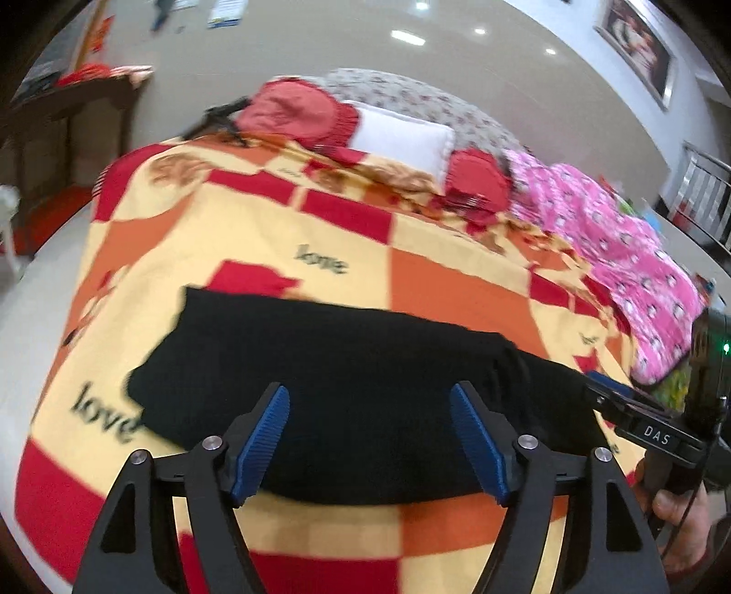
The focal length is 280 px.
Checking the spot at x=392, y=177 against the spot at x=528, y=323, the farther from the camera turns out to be the spot at x=392, y=177.
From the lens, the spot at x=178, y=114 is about eight hundred thirty-eight millimetres away.
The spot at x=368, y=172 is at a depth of seven hundred fifty millimetres.
